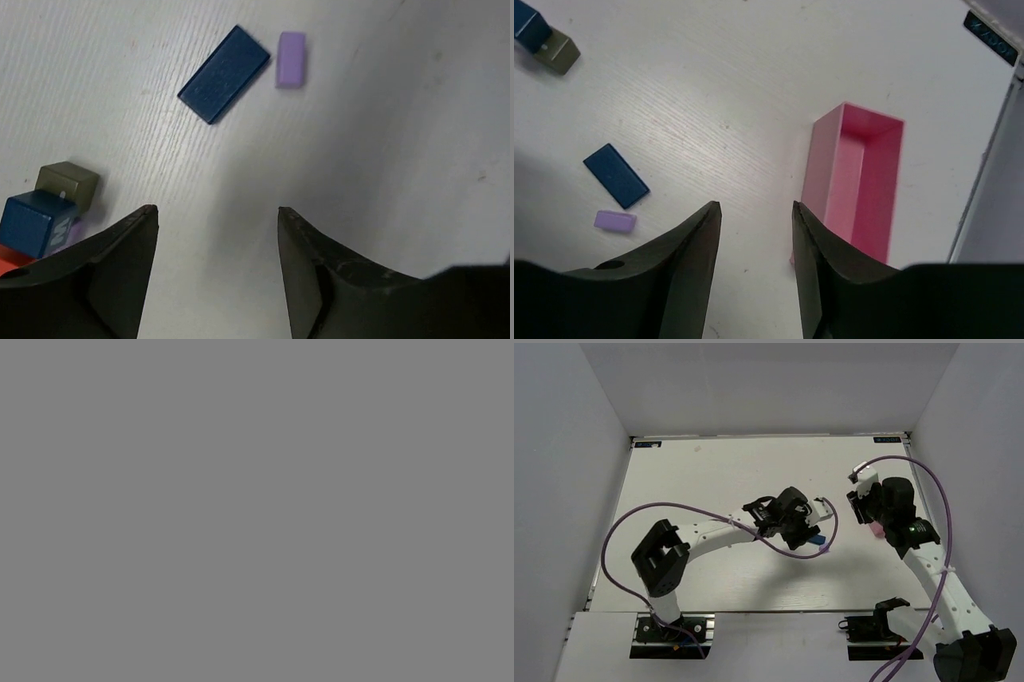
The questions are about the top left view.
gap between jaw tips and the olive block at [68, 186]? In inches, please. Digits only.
4.8
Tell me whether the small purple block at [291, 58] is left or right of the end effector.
right
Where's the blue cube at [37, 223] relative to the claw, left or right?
left
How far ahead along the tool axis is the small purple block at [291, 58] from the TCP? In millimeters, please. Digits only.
97
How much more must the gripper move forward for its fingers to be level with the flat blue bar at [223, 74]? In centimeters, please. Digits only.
10.6
